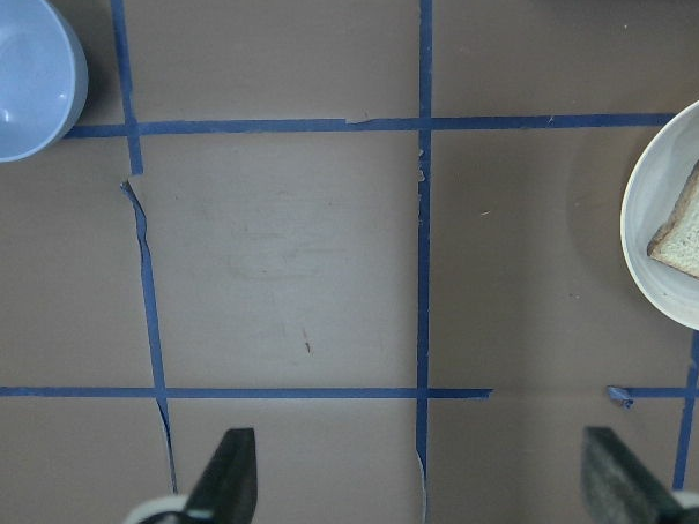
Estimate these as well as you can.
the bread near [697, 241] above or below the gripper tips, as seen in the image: above
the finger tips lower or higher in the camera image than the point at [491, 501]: higher
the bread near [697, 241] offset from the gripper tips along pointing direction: 277 mm
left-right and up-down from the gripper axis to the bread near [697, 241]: right: 246 mm; up: 33 mm
